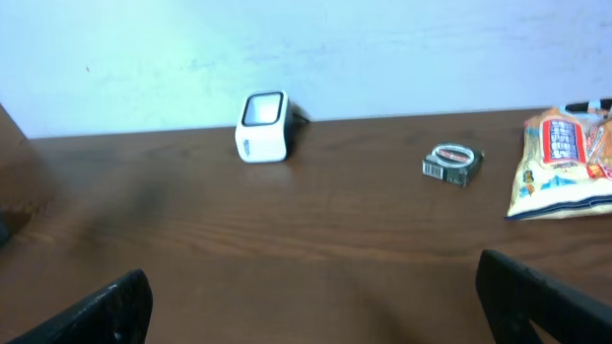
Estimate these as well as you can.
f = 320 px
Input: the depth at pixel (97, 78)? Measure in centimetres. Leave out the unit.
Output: 73.4
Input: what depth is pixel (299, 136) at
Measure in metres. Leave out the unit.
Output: 0.632
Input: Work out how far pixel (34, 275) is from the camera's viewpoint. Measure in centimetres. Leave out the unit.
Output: 44.2
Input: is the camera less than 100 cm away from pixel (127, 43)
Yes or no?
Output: yes
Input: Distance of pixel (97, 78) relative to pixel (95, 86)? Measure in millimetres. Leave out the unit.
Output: 25
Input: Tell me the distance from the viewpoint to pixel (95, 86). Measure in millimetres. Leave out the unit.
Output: 748
